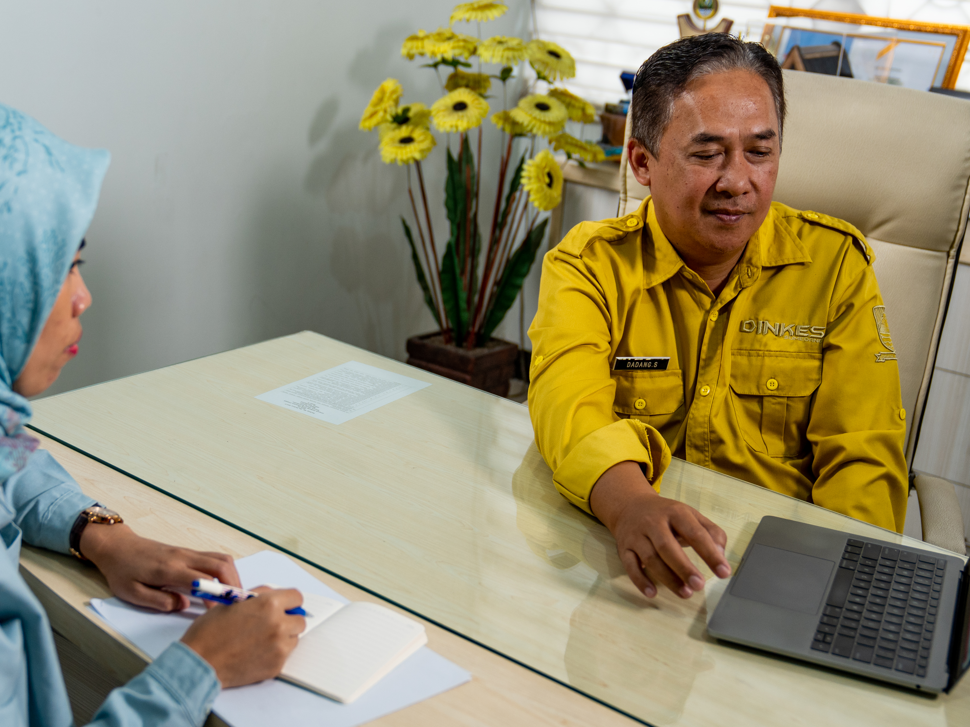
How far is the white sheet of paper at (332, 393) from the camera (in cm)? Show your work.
Endpoints: (258, 395), (427, 383)
True span ≈ 27.0 cm
Apparent span = √((427 − 258)² + (395 − 383)²) = 169 px
Focal length ≈ 1060 px
Distance = focal length × true span ÷ apparent span = 1060 × 27.0 ÷ 169 = 169.3 cm
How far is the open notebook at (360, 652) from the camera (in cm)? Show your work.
Endpoints: (277, 676), (426, 635)
True span ≈ 15.1 cm
Apparent span = √((426 − 277)² + (676 − 635)²) = 155 px
Distance = focal length × true span ÷ apparent span = 1060 × 15.1 ÷ 155 = 103.3 cm
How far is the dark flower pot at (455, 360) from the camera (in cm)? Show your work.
Endpoints: (407, 338), (513, 373)
True span ≈ 34.6 cm
Apparent span = √((513 − 407)² + (373 − 338)²) = 112 px
Distance = focal length × true span ÷ apparent span = 1060 × 34.6 ÷ 112 = 327.5 cm
